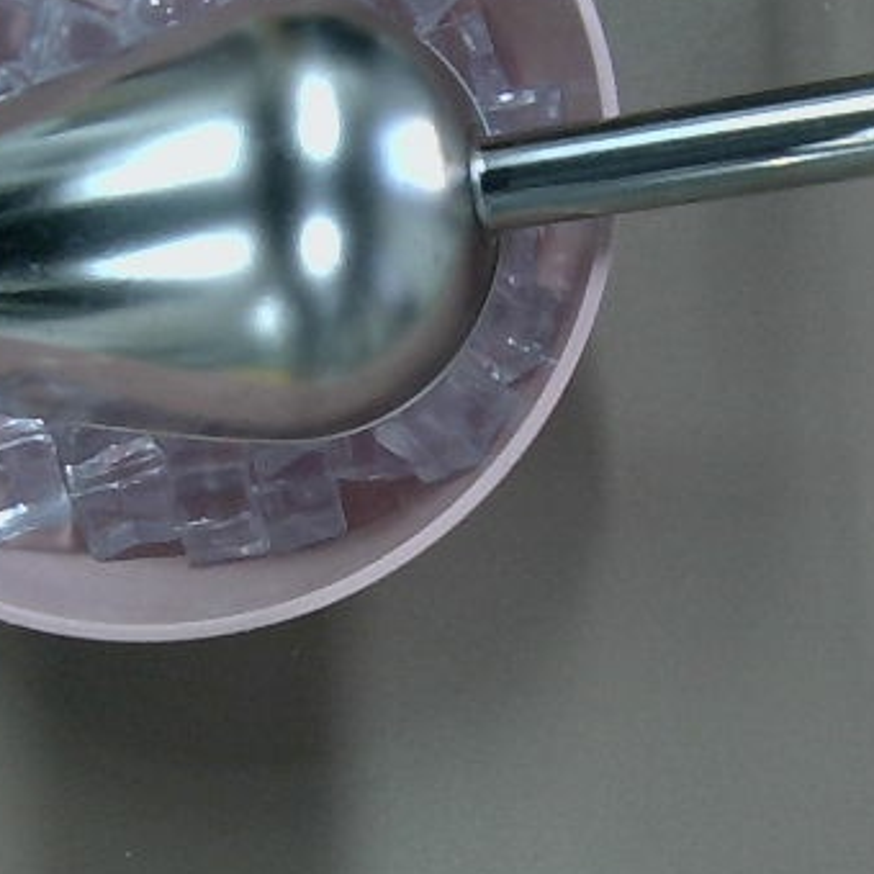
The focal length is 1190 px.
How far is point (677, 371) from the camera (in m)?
0.344
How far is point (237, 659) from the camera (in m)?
0.347
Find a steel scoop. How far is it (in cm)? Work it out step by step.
Pixel: (224, 232)
Edges: (331, 0), (468, 330)
Size in pixels = √((468 - 331)² + (330 - 0)²) = 357 px
True size ≈ 7.2 cm
Depth = focal length · true size / size in pixels = 1190 · 7.2 / 357 = 24.0 cm
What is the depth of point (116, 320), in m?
0.248
